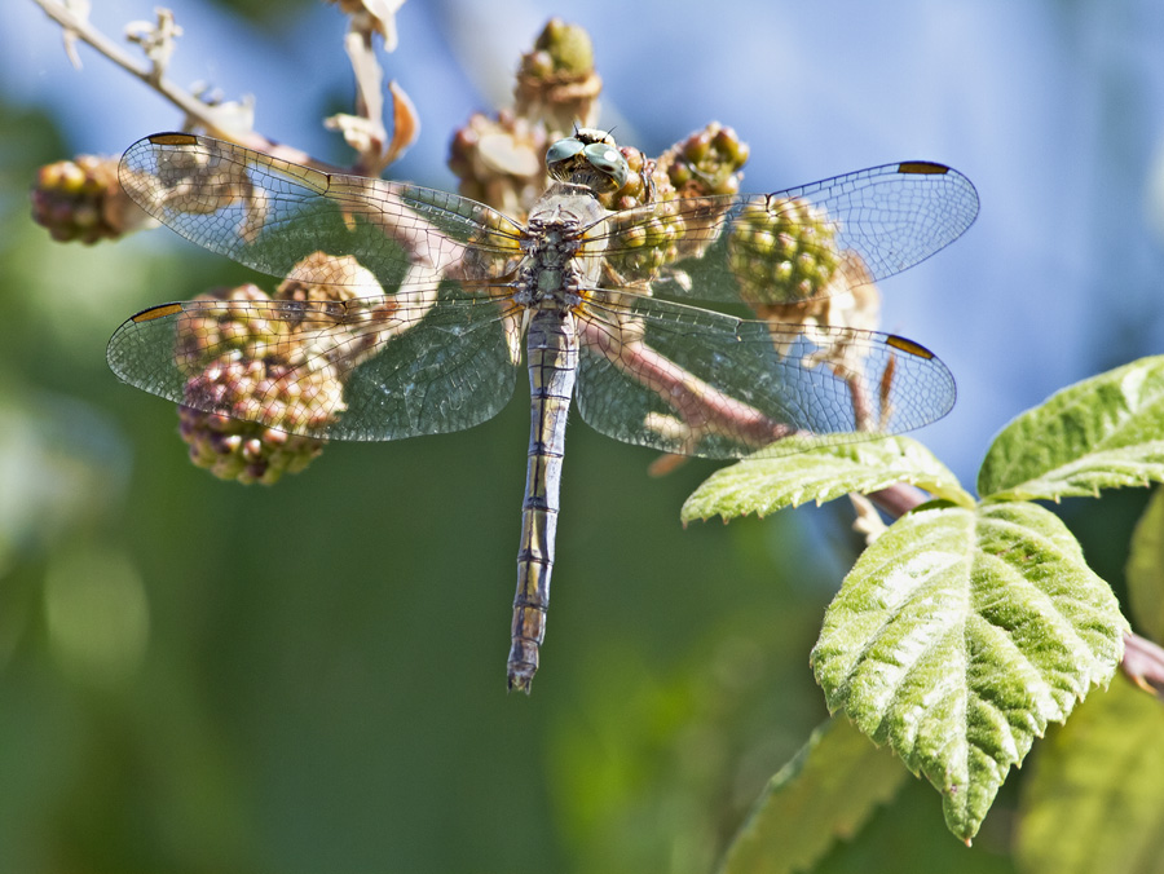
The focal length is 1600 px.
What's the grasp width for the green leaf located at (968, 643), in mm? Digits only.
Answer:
18
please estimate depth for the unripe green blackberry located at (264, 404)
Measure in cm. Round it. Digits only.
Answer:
13
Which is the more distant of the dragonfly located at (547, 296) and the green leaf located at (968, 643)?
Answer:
dragonfly
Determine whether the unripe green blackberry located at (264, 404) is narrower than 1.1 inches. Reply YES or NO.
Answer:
YES
